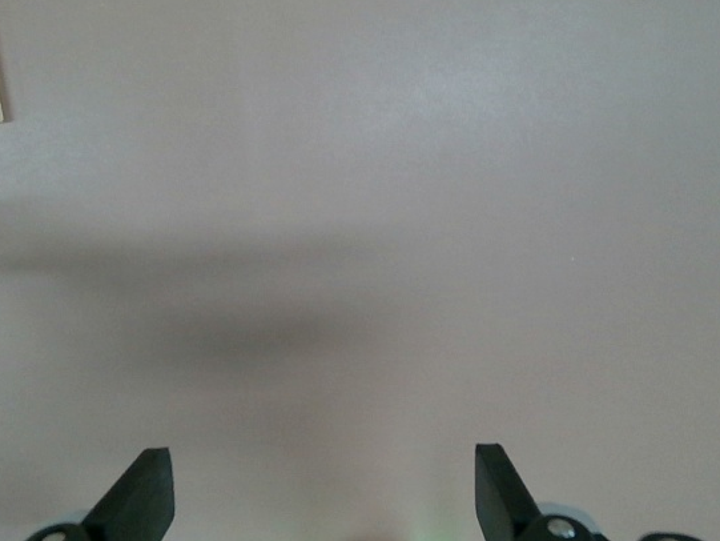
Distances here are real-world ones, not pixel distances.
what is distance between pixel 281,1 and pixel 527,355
Approx. 20 in.
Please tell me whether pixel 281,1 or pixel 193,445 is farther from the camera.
Pixel 193,445.
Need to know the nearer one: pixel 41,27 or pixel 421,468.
Pixel 41,27.
